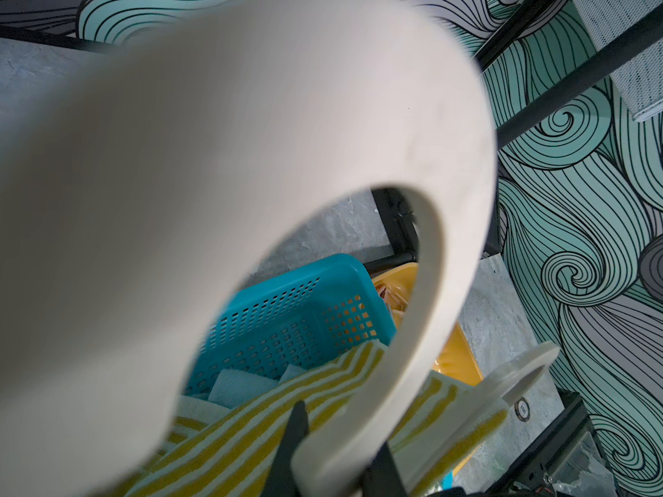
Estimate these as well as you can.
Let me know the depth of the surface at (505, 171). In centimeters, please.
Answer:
66.7
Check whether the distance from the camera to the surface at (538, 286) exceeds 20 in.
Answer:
yes
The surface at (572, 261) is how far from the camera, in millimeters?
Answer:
587
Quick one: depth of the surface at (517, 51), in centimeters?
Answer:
61.8
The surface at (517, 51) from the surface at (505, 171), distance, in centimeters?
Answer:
23.8
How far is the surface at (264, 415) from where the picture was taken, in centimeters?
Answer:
24.4
